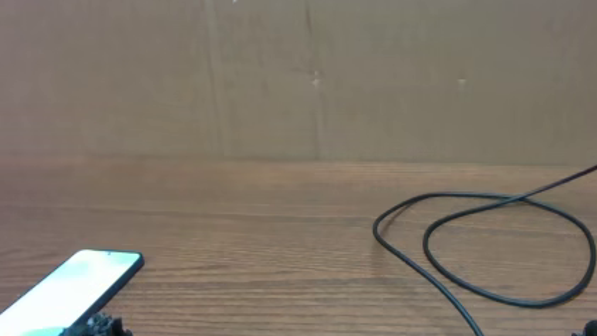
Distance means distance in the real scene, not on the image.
spatial distance pixel [437, 102] to pixel [95, 101]: 50.9 centimetres
pixel [251, 199] distance to camera: 57.3 centimetres
which farther pixel [552, 243] vs pixel [38, 231]: Pixel [38, 231]
